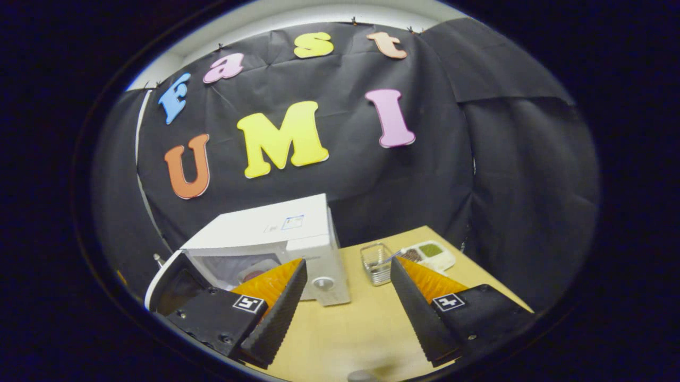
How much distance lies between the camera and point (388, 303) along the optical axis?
1.085 feet

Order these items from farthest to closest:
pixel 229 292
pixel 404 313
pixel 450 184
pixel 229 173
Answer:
1. pixel 450 184
2. pixel 229 173
3. pixel 404 313
4. pixel 229 292

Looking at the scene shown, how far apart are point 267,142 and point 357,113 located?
38.5 cm

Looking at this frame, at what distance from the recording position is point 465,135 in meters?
0.68

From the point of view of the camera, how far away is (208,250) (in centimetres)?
28.5

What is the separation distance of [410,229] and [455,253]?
1.109ft

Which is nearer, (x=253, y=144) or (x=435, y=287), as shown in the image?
(x=435, y=287)

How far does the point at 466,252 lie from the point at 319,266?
1.06 m

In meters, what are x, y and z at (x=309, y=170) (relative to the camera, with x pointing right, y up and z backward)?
(-0.125, 0.111, -0.648)

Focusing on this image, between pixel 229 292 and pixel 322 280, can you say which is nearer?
pixel 229 292

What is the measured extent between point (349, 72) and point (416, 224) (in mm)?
868

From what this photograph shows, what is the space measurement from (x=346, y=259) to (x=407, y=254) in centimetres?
20.6

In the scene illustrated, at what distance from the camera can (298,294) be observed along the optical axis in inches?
4.25

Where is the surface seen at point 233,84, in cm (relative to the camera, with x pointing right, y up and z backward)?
(-49.7, 57.5, -49.3)

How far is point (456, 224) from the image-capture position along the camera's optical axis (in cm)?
80.8

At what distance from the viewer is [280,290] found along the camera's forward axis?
0.09 meters

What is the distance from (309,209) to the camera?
0.45 meters

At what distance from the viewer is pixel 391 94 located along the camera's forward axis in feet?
1.98

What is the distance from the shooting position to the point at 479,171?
0.68 meters

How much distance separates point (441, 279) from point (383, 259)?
431mm

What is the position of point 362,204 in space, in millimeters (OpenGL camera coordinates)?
(86, -44, -705)

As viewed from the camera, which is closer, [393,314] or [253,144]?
[393,314]

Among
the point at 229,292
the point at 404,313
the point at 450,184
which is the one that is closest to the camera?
the point at 229,292
